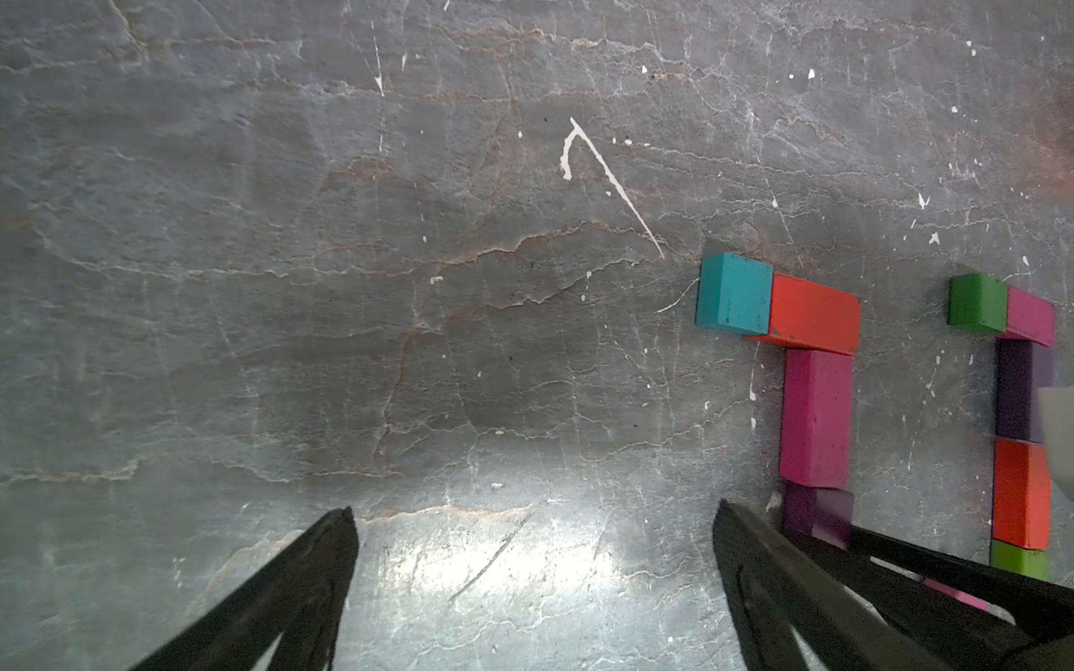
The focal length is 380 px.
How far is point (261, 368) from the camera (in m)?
0.121
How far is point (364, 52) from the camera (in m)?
0.135
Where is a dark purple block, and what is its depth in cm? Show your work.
Location: (818, 511)
Edges: (783, 509), (851, 521)
Size in the image = sqrt((851 - 783)^2 + (521 - 509)^2) = 69 px
Actual size: about 3.4 cm
Distance from the camera = focal length * actual size / size in the image = 380 * 3.4 / 69 = 18.7 cm
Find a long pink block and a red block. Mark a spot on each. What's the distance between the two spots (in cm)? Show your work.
Long pink block: at (818, 373), depth: about 18.1 cm
Red block: at (814, 320), depth: about 18.0 cm
Gap in the image plane: about 2.4 cm
Depth gap = 18.1 - 18.0 = 0.1 cm
Total distance = sqrt(gap in the image plane^2 + depth gap^2) = sqrt(2.4^2 + 0.1^2) = 2.4 cm
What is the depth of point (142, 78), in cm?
11.4
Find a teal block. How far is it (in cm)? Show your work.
Location: (736, 280)
Edges: (699, 290), (770, 297)
Size in the image = sqrt((770 - 699)^2 + (297 - 290)^2) = 71 px
Actual size: about 3.2 cm
Distance from the camera = focal length * actual size / size in the image = 380 * 3.2 / 71 = 17.1 cm
